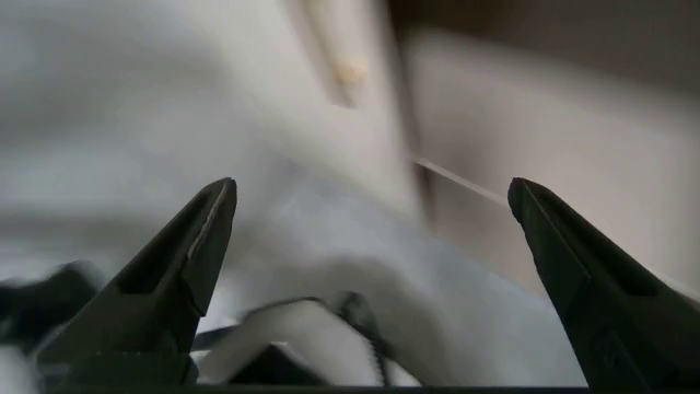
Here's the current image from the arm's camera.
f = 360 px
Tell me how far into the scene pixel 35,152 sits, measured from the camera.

21.1in.

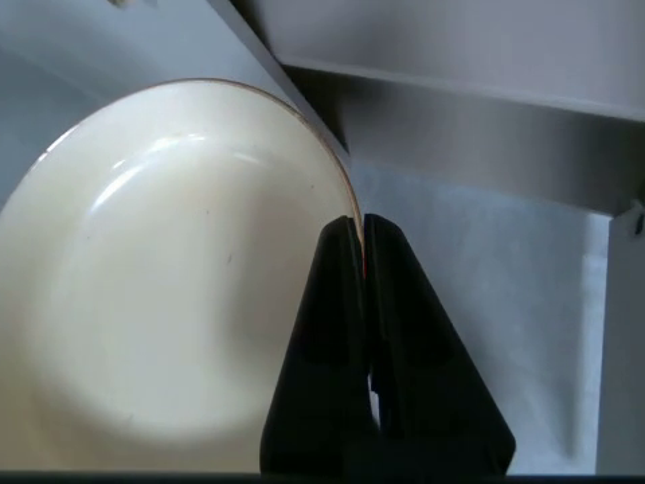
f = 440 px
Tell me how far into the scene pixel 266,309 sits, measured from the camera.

6.2in.

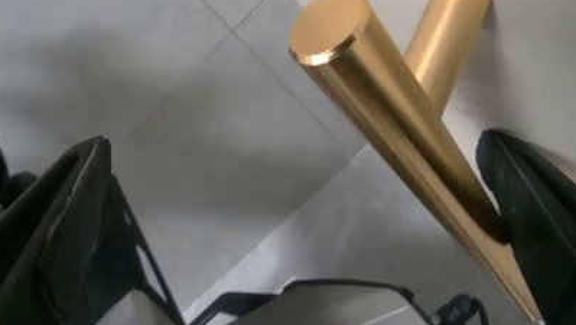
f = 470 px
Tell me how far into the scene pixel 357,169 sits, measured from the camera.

36.8in.

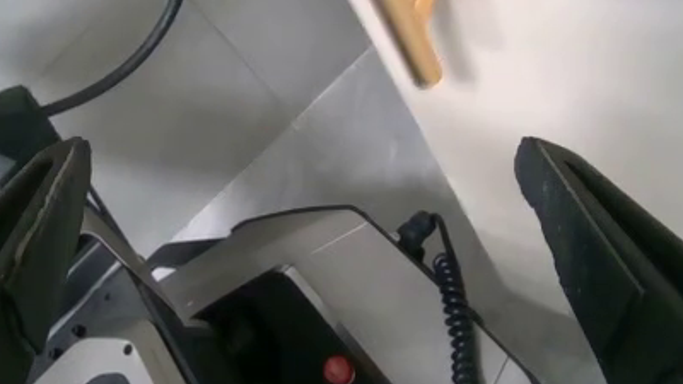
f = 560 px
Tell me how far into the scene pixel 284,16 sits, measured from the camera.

33.0in.

